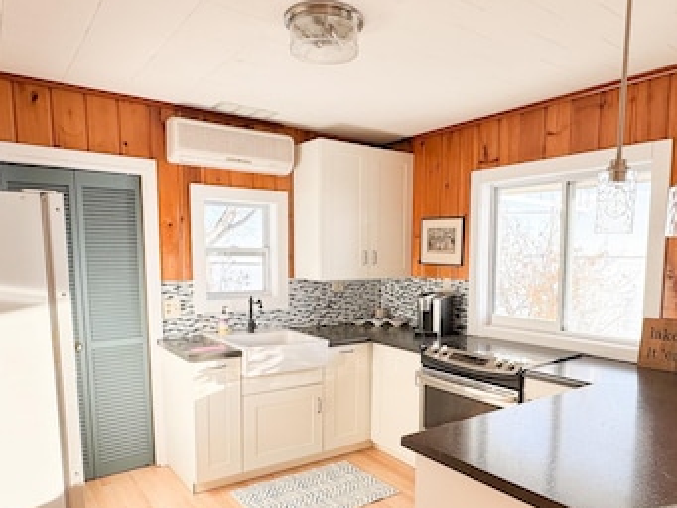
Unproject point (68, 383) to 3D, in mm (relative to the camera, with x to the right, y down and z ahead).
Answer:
(-1136, 565, 2219)

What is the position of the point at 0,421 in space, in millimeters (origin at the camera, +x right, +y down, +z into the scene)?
(-1295, 659, 2017)

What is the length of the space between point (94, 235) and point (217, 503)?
173cm

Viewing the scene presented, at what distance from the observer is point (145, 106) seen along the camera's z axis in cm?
335

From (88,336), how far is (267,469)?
136cm

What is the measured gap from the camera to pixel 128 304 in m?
3.29

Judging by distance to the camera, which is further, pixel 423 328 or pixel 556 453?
pixel 423 328

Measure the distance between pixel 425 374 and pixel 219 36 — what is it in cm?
204

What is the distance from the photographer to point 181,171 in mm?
3477

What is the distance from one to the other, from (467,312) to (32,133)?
282cm

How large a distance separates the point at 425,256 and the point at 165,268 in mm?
1841

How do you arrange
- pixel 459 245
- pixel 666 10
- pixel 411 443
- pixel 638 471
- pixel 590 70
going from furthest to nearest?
pixel 459 245, pixel 590 70, pixel 666 10, pixel 411 443, pixel 638 471

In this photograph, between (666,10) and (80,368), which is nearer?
(666,10)

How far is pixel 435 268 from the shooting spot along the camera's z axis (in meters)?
3.88

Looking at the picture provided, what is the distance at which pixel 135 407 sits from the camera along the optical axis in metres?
3.32

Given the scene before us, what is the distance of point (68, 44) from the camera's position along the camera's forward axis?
2.48m

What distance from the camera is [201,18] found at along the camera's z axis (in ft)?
7.12

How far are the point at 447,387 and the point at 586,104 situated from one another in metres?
1.76

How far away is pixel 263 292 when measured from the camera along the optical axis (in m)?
3.82

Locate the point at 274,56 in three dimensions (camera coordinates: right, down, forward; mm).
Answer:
(-281, -883, 2542)

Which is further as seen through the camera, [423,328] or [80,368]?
[423,328]

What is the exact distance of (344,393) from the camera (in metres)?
3.52

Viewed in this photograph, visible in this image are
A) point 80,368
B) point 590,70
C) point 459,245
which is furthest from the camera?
point 459,245
